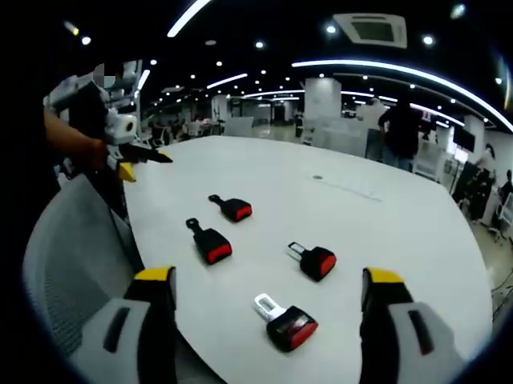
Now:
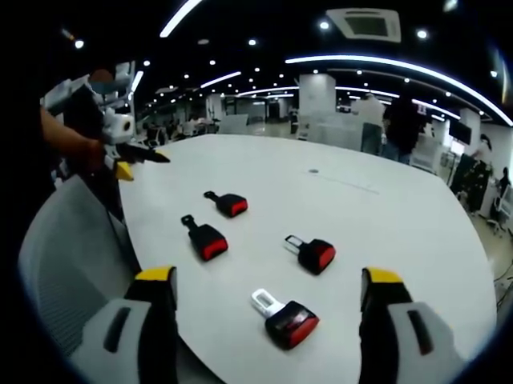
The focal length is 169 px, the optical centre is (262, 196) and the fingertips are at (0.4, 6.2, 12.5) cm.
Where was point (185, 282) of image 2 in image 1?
[189, 284]
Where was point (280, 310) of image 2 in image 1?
[282, 314]
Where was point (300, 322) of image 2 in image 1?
[300, 327]
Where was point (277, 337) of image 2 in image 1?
[278, 340]
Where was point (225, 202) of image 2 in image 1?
[230, 207]
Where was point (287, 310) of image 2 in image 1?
[288, 315]
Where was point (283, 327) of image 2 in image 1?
[284, 330]
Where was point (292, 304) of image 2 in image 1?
[292, 309]
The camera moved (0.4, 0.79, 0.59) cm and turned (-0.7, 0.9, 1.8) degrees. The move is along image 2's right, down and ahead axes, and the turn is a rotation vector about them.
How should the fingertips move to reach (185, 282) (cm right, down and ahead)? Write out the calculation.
Same point in image 1: (189, 284)
Lens distortion: too large to triangulate
Estimated depth ≈ 21.1 cm
Right of the camera ≈ -11.5 cm
Down from the camera ≈ 12.8 cm
From the fingertips = (right, down, depth) - fingertips = (-11.5, 12.8, 21.1) - (0.4, 6.2, 12.5) = (-11.9, 6.6, 8.6) cm
Between the fingers? no
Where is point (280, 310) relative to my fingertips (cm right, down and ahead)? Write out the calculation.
Same point in image 1: (282, 314)
Lens distortion: too large to triangulate
Estimated depth ≈ 15.7 cm
Right of the camera ≈ 2.1 cm
Down from the camera ≈ 12.6 cm
From the fingertips = (right, down, depth) - fingertips = (2.1, 12.6, 15.7) - (0.4, 6.2, 12.5) = (1.7, 6.4, 3.2) cm
Between the fingers? no
